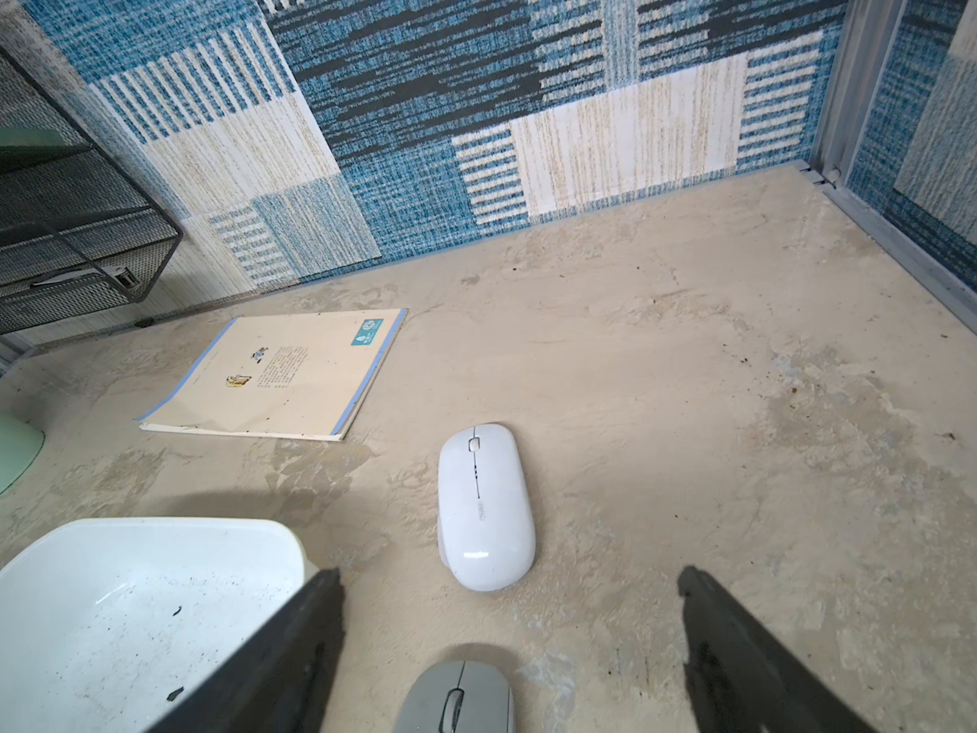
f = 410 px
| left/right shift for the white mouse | 0.8 in left |
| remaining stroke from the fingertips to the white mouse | 5.4 in |
